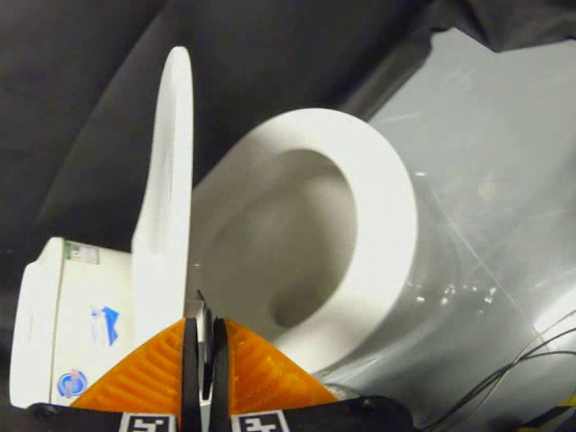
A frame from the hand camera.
Is the spot at (6, 296) nearer to the camera than the tank at (60, 320), or the other way round?
The tank at (60, 320)
Is the spot at (111, 12) nearer to the camera than the spot at (268, 51), or the other way round?
The spot at (111, 12)
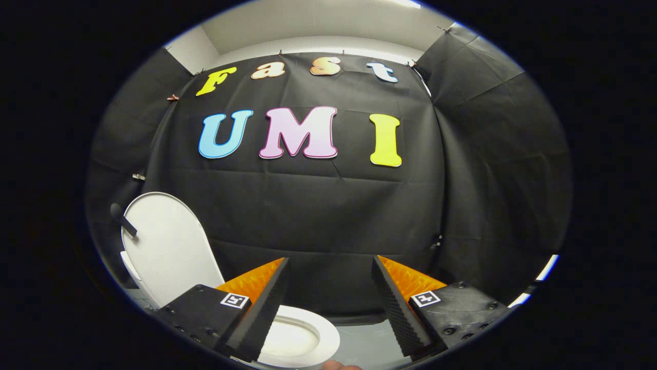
Is the spot at (469, 147) nearer to the camera than the spot at (426, 87), or the other way round?
The spot at (469, 147)
